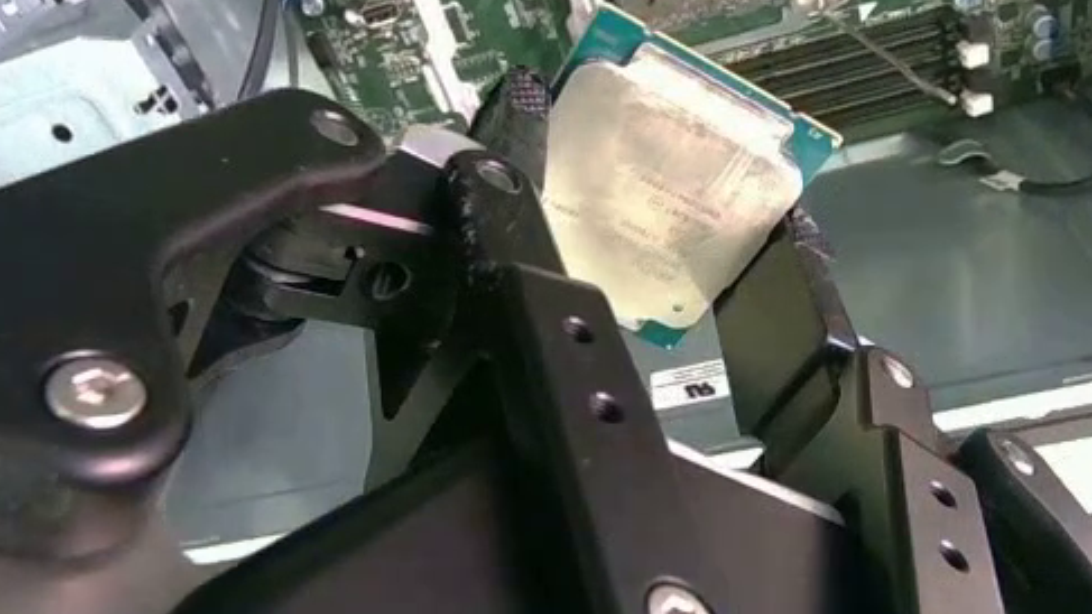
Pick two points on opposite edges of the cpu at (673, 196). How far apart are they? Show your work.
Actual size ≈ 4.1 cm
Opposite edges: (550, 125), (759, 246)
Apparent size = √((759 − 550)² + (246 − 125)²) = 241 px
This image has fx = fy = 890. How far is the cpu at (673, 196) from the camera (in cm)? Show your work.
Depth = focal length × actual size ÷ apparent size = 890 × 4.1 ÷ 241 = 15.1 cm
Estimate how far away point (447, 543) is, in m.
0.066
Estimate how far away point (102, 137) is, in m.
0.259
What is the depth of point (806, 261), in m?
0.141
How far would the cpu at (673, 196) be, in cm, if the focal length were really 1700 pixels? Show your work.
Depth = focal length × actual size ÷ apparent size = 1700 × 4.1 ÷ 241 = 28.9 cm
